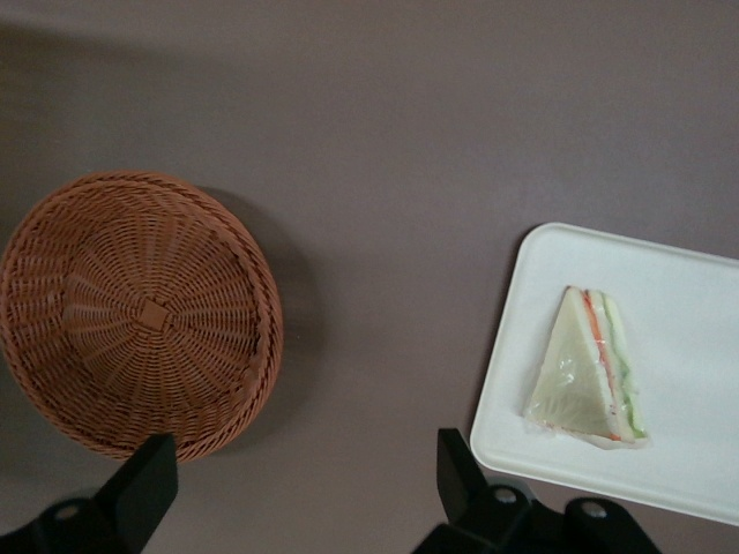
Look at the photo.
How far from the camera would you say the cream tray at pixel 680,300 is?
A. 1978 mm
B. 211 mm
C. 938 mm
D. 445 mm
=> D.
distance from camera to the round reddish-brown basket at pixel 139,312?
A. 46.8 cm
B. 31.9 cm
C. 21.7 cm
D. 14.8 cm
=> A.
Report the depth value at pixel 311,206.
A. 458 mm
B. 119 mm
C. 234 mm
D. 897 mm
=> A.
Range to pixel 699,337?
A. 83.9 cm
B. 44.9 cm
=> B.
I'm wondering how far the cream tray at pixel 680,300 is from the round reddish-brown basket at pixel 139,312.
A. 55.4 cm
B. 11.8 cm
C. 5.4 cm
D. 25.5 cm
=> A.
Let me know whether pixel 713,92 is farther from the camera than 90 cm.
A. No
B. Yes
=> A.
